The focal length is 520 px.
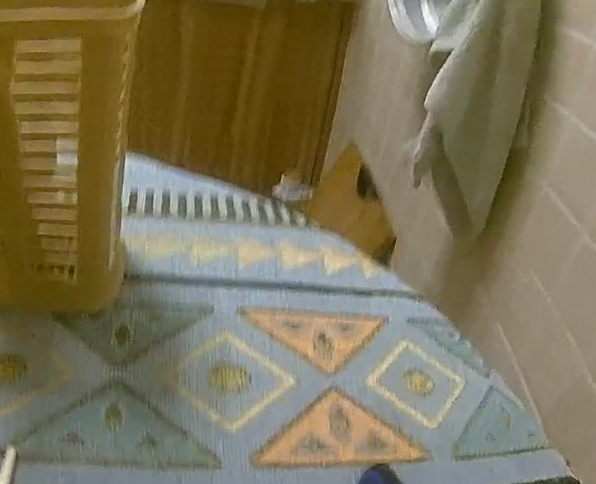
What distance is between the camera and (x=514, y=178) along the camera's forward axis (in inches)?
20.46

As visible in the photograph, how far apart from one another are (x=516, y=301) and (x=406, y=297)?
240 millimetres

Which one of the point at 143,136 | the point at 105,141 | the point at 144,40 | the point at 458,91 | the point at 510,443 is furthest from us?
the point at 143,136

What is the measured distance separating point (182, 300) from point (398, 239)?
603 millimetres

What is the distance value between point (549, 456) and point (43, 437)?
0.842ft

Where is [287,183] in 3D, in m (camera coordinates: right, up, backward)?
(-0.022, 0.140, -1.249)

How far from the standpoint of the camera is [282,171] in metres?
1.324

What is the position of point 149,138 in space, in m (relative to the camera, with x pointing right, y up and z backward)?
(-0.354, 0.262, -1.223)

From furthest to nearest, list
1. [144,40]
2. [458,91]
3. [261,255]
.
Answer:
[144,40]
[458,91]
[261,255]

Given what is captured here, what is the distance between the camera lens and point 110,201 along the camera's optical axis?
0.207 m

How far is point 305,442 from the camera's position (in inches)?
8.29

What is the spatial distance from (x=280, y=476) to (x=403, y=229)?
2.103ft

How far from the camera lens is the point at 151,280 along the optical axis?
0.265 meters

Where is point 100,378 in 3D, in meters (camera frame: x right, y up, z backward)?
(-0.085, -0.059, -0.206)

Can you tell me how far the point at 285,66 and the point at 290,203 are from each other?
1.060 ft

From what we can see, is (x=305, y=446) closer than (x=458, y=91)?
Yes

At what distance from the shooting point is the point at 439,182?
0.576 metres

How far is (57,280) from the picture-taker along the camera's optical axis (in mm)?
220

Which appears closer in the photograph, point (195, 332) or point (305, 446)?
point (305, 446)

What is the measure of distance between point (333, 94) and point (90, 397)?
3.671ft

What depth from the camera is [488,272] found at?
0.555 meters

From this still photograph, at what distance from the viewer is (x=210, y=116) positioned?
1216 millimetres

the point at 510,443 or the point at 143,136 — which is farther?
the point at 143,136
